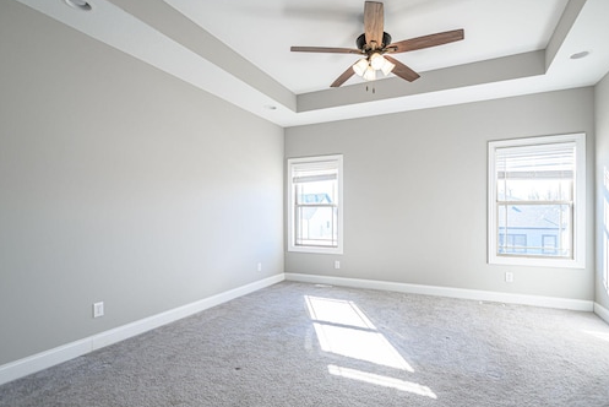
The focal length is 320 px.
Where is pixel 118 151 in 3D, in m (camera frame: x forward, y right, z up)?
(3.11, -1.75, 0.48)

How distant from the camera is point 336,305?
4023 millimetres

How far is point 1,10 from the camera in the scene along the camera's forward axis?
239 centimetres

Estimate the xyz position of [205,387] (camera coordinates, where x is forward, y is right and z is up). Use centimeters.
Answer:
(217, -68, -128)

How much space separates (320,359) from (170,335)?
1564 millimetres

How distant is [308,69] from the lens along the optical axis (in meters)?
4.04

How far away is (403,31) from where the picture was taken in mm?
3191

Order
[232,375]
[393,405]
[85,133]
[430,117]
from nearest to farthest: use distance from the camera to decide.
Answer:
[393,405]
[232,375]
[85,133]
[430,117]

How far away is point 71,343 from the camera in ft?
8.79

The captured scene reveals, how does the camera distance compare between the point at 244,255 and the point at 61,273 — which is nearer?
the point at 61,273

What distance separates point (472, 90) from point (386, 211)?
6.50 feet

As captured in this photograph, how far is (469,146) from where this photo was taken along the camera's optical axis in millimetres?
4295

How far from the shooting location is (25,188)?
2.47 meters

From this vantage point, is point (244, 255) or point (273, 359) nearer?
point (273, 359)

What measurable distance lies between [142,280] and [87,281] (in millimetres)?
529

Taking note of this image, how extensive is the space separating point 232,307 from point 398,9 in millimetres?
3726

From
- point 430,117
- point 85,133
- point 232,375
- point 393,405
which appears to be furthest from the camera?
point 430,117

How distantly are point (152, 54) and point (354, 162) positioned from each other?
307 centimetres

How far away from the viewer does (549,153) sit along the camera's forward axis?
12.9ft

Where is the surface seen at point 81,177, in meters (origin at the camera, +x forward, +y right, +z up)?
(2.81, -1.90, 0.22)

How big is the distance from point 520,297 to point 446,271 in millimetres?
939

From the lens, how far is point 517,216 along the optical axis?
4064 mm

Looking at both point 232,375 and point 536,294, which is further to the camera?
point 536,294
